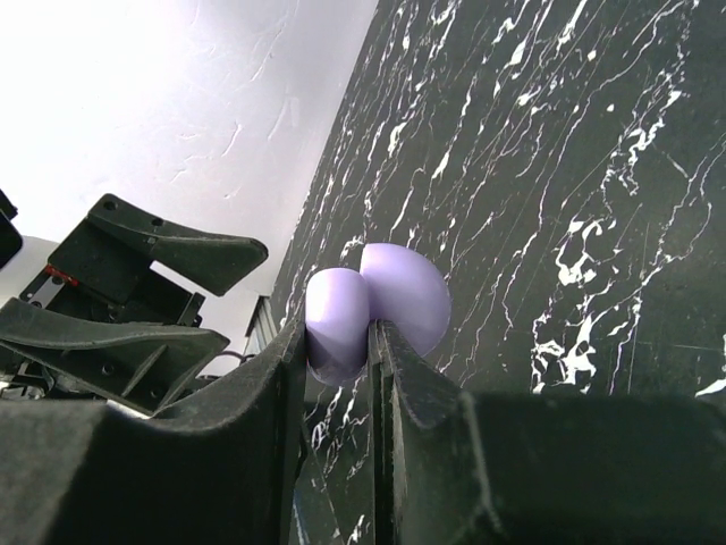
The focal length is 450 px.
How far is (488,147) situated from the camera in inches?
14.22

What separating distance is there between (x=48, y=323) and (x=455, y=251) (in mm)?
281

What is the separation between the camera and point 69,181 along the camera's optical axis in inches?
26.89

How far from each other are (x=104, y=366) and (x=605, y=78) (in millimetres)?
345

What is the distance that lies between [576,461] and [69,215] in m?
0.834

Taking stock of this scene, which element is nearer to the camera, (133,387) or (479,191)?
(133,387)

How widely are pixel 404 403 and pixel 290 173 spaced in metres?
0.749

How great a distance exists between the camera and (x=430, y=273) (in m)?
0.149

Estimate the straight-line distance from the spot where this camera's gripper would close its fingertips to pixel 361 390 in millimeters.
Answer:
314

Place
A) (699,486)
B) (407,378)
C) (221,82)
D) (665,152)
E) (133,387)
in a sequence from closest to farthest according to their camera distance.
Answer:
1. (699,486)
2. (407,378)
3. (665,152)
4. (133,387)
5. (221,82)

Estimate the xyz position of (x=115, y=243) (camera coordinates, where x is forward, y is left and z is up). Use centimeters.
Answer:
(29.2, 16.4, 2.2)

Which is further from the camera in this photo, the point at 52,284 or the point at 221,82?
the point at 221,82

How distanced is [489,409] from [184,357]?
0.233 meters

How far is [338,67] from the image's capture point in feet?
2.414

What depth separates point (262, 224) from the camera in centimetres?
80.6

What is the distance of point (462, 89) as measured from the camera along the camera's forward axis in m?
0.418

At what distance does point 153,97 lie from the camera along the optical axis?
0.673m

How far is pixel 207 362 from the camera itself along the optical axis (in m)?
0.242

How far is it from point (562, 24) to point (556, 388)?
0.258 metres

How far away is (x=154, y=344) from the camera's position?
0.775 feet

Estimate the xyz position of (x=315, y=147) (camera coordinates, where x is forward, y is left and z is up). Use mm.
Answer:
(778, 84, 226)

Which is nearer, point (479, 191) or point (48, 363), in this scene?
point (48, 363)

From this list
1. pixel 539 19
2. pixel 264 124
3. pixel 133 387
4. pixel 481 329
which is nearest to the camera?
pixel 133 387

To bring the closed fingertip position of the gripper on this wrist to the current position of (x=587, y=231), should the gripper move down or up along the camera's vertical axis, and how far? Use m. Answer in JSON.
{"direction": "up", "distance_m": 0.043}

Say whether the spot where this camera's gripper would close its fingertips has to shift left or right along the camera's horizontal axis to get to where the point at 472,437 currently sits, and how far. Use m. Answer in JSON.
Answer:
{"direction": "right", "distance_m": 0.018}

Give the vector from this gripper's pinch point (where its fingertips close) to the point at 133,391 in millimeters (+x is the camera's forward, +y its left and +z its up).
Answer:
(104, 124, -49)

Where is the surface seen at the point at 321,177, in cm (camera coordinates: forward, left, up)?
(73.5, 7.0, 16.3)
